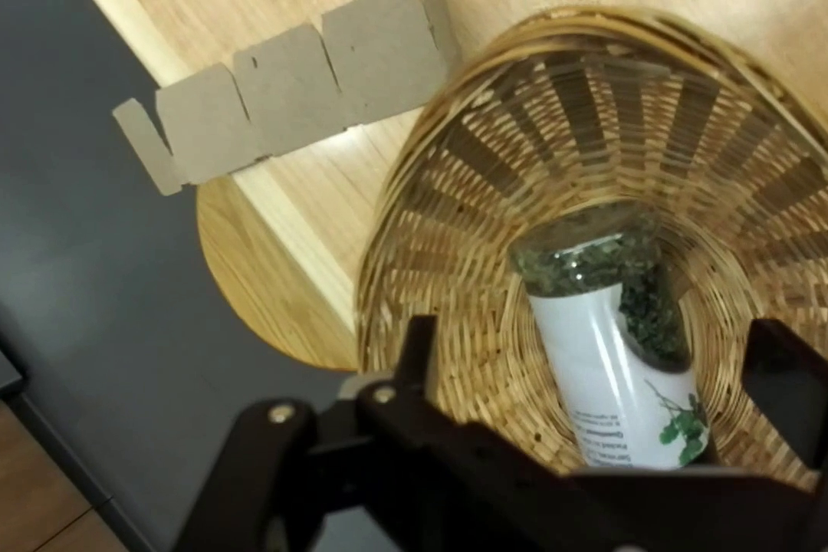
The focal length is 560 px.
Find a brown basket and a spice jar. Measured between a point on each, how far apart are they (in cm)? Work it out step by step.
Brown basket: at (609, 108), depth ~ 17.0 cm
Spice jar: at (585, 257), depth ~ 16.8 cm
Gap in the image plane ~ 4.6 cm
Depth gap = 17.0 - 16.8 = 0.2 cm
Total distance = sqrt(gap in the image plane**2 + depth gap**2) = sqrt(4.6**2 + 0.2**2) = 4.6 cm
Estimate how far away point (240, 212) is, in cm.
63.8
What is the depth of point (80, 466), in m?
1.884
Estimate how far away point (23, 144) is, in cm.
156.8
